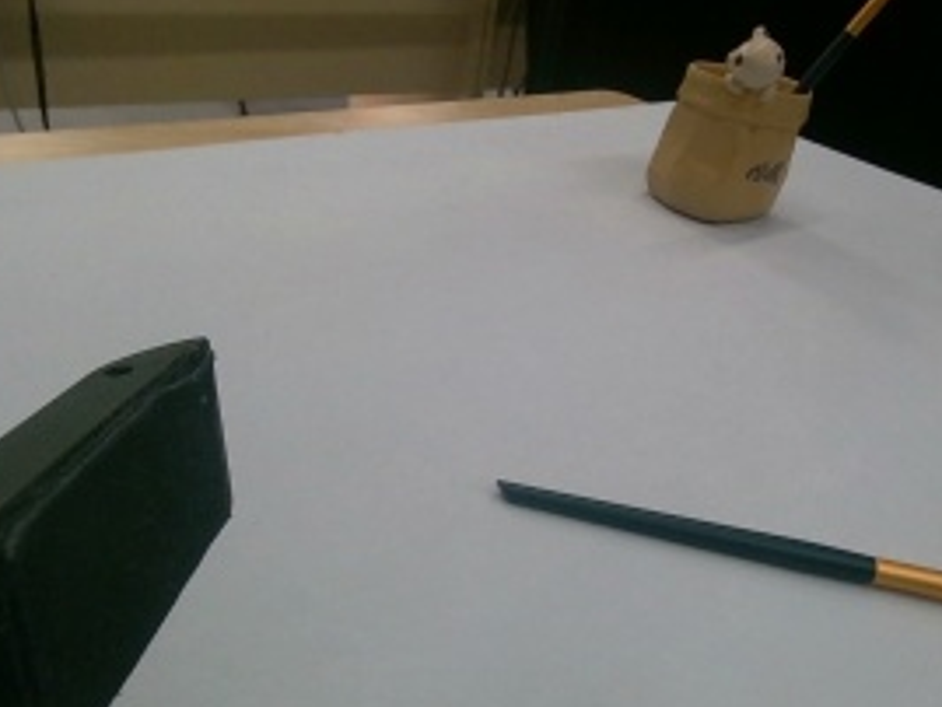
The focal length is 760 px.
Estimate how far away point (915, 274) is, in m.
0.433
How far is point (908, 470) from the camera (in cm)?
26.9
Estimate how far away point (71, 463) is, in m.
0.065
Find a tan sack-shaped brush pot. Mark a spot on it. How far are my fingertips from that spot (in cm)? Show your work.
Where the fingertips would meet: at (589, 370), depth ≈ 11.2 cm
Tan sack-shaped brush pot: at (719, 162), depth ≈ 42.6 cm
Ahead = object depth − fingertip depth = 42.6 − 11.2 = 31.4 cm
Right of the fingertips ≈ 10.1 cm
Down from the fingertips ≈ -11.1 cm
Distance = √(ahead² + right² + down²) = √(31.4² + 10.1² + (-11.1)²) = 34.8 cm
